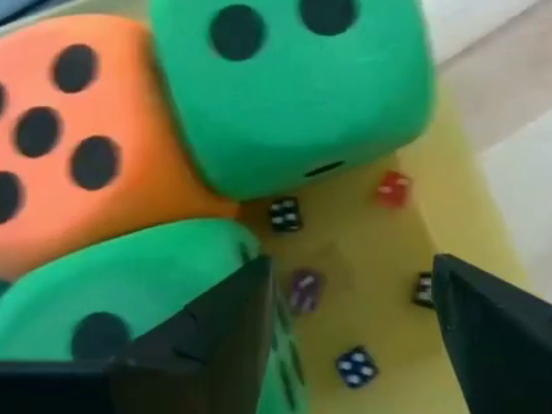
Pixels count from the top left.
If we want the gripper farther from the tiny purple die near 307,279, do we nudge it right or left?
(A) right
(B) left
(A)
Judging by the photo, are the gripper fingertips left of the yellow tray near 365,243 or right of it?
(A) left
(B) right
(A)
